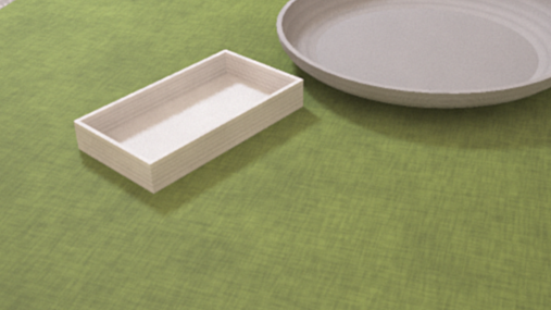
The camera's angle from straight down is 57 deg.
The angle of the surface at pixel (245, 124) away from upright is 0 deg.
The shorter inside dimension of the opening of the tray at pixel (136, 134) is 71 millimetres.
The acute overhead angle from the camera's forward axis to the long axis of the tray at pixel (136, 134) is 43 deg.
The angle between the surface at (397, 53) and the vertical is 90 deg.
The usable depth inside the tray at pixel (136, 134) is 19 millimetres.
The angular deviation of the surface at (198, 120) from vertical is 90 deg.
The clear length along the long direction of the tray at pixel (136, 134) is 133 millimetres.
